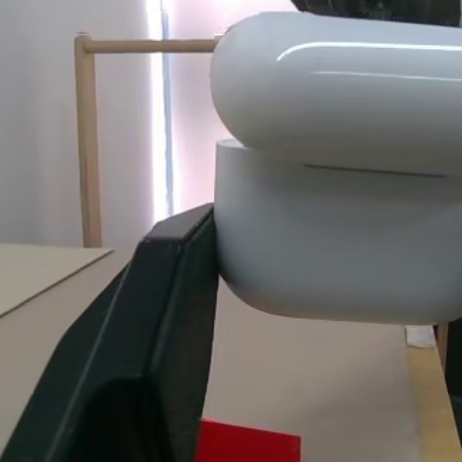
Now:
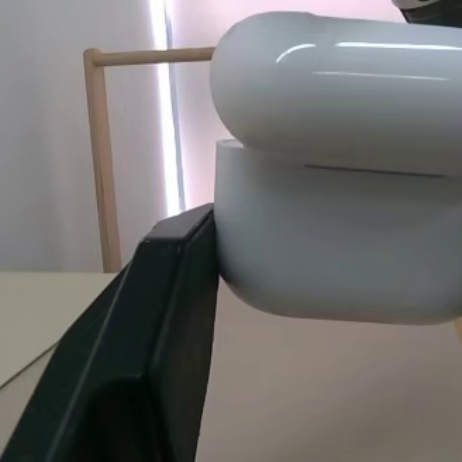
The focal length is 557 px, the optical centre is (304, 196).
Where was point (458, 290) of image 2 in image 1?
on the gripper
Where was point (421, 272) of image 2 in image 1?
moved
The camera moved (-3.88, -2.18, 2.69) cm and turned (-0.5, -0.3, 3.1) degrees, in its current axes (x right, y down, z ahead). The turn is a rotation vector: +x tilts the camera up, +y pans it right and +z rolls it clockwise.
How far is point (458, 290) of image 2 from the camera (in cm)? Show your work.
Match in image 1: it moves with the camera, so can't triangulate
Depth ≈ 9.1 cm
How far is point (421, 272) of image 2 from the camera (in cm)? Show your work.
Match in image 1: it moved, so can't triangulate
Depth ≈ 9.1 cm
